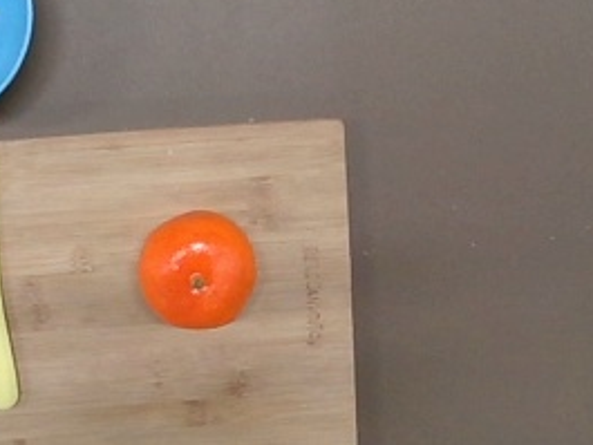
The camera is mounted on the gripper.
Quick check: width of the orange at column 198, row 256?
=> 71 mm.
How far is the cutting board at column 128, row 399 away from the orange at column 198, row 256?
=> 130 mm.
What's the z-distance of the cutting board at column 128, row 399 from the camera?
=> 589 mm.
